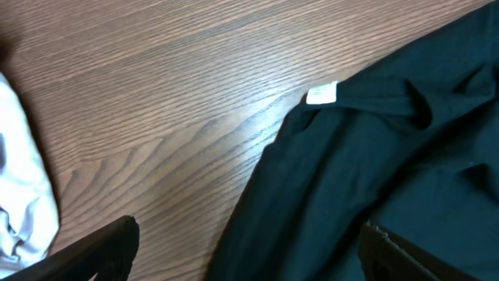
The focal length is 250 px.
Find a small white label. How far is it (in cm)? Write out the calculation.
Position in the image: (321, 94)
Edge pixels: (307, 95), (336, 91)
Size in the image = sqrt((336 - 307)^2 + (95 - 91)^2) = 29 px
Actual size: about 2.7 cm
Distance from the camera = focal length * actual size / size in the image = 250 * 2.7 / 29 = 23.3 cm
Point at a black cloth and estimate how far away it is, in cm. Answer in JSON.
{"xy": [382, 156], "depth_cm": 25.8}
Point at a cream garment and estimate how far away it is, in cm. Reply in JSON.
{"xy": [28, 209], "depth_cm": 22.2}
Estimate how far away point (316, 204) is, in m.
0.242
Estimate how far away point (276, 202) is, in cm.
24.7
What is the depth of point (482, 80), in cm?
25.5
